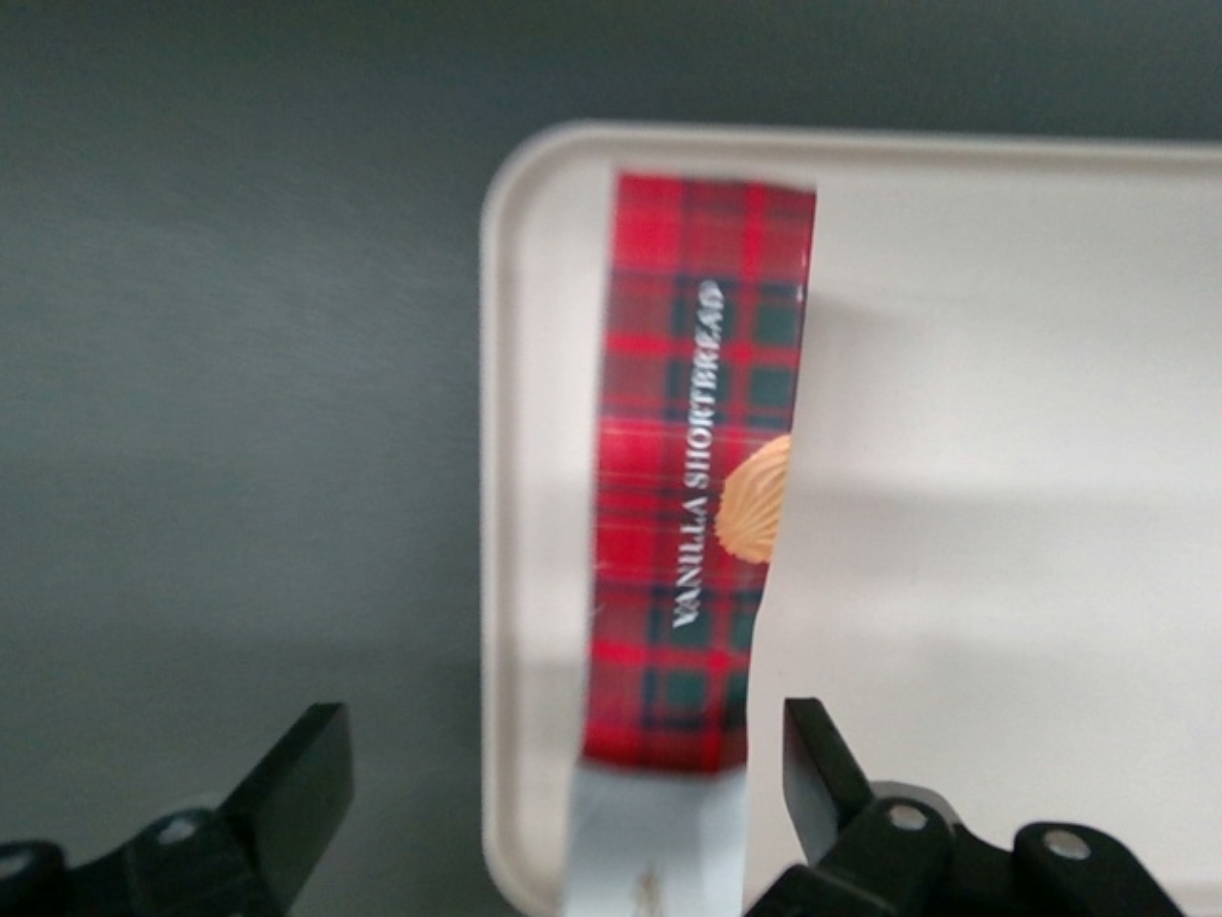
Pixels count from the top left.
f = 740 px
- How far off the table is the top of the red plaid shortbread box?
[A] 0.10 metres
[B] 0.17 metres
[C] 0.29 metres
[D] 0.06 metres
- A
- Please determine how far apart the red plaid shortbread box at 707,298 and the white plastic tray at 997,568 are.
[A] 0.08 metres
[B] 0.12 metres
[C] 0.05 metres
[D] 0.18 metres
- D
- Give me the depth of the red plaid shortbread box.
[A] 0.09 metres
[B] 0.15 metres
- B
